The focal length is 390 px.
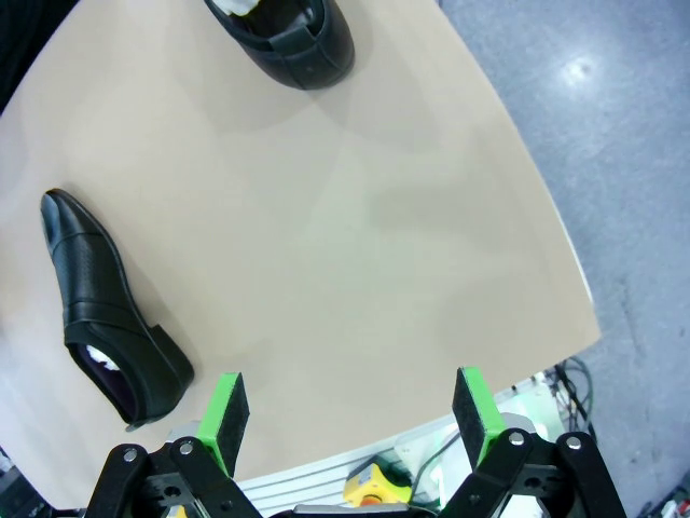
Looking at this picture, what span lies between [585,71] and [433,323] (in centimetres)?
112.9

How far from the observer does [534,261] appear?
0.308 m

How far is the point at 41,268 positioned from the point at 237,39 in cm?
40.7

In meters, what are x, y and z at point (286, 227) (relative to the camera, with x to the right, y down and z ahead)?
(-0.050, -0.035, 0.334)

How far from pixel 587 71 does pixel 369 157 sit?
1.116 meters

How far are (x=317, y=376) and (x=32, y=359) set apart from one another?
478 mm

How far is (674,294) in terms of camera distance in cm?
108.8

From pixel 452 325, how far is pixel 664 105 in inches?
50.70

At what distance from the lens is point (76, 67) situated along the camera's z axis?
31.5 cm

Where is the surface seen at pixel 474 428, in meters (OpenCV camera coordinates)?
(0.039, 0.048, 0.106)

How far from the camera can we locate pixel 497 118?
278 mm

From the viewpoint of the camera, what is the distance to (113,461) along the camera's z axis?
7.9 centimetres

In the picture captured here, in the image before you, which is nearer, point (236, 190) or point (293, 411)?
point (236, 190)

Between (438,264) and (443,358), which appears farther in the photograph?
(443,358)

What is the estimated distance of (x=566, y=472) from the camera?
3.06 inches

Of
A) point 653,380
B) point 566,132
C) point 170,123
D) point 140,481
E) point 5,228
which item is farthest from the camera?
point 653,380

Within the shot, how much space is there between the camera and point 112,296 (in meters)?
0.337

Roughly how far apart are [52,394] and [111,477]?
60.3 cm

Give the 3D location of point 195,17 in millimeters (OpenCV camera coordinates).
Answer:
(-135, -226, 286)

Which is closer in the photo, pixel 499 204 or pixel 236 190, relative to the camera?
pixel 499 204

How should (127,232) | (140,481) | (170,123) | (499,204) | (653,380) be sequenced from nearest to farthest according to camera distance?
(140,481) < (499,204) < (170,123) < (127,232) < (653,380)

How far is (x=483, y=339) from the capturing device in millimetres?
337

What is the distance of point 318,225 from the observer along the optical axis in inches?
12.96
